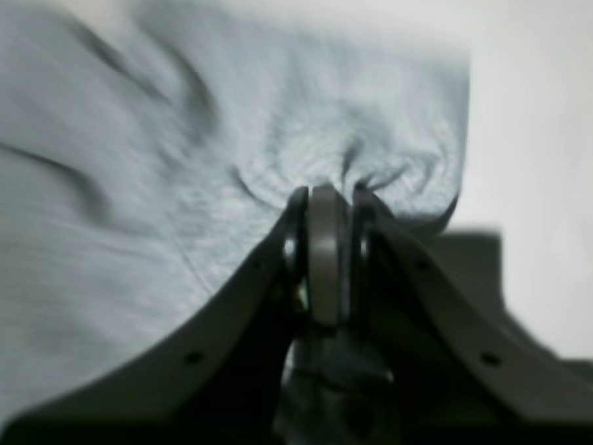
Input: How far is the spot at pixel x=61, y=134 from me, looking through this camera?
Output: Depth: 15.5 cm.
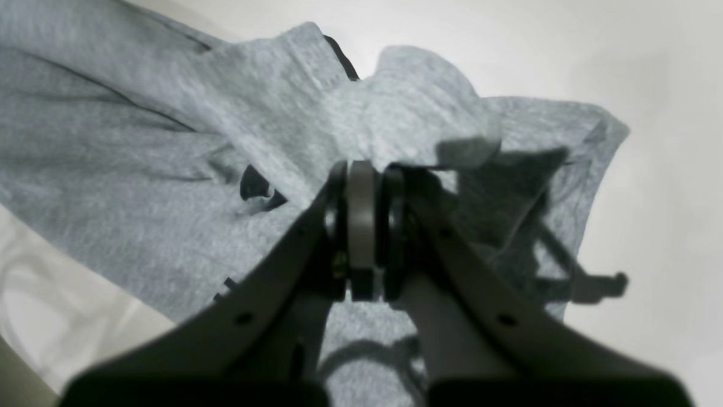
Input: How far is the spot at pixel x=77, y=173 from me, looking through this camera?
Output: Depth: 22.4 cm.
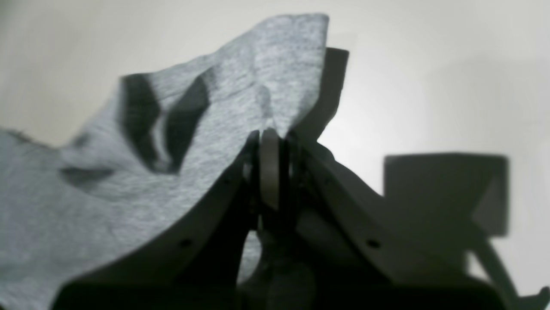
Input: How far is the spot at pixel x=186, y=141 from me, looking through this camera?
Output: Depth: 14.7 cm.
